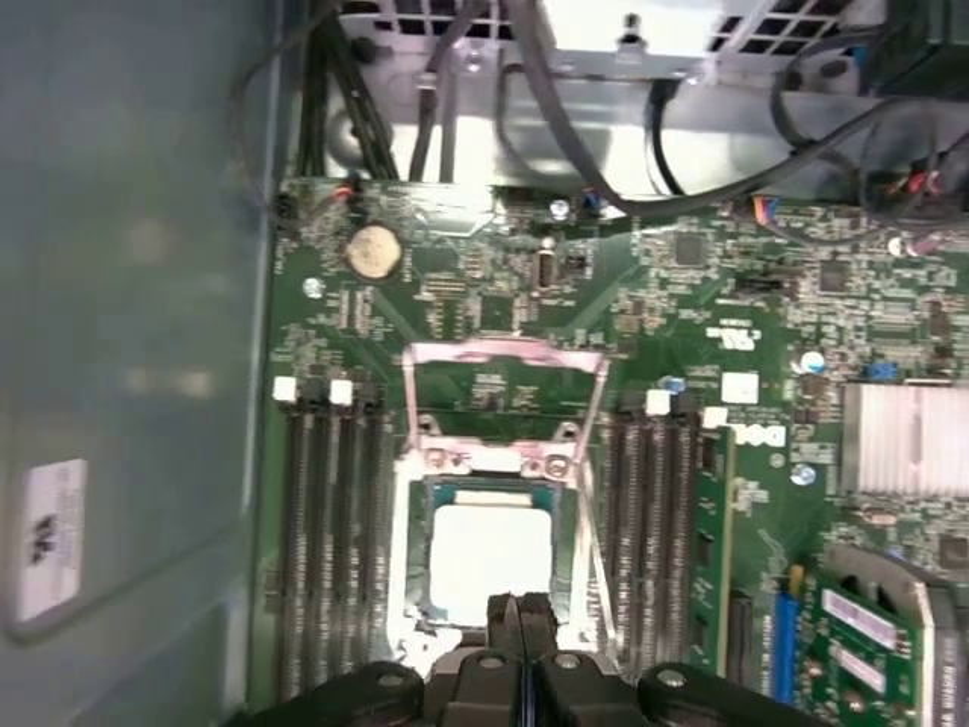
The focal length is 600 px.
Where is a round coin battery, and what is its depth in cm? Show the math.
Pixel: (371, 252)
Endpoints: (358, 273), (390, 228)
Apparent size = √((390 - 358)² + (273 - 228)²) = 55 px
Physical size ≈ 2.1 cm
Depth = focal length × physical size / apparent size = 600 × 2.1 / 55 = 22.9 cm
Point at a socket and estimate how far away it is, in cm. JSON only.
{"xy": [401, 562], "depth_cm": 22.9}
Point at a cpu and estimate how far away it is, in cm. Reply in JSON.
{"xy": [488, 553], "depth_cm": 22.4}
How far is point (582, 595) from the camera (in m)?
0.229
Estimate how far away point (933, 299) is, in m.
0.236
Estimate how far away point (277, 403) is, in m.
0.220
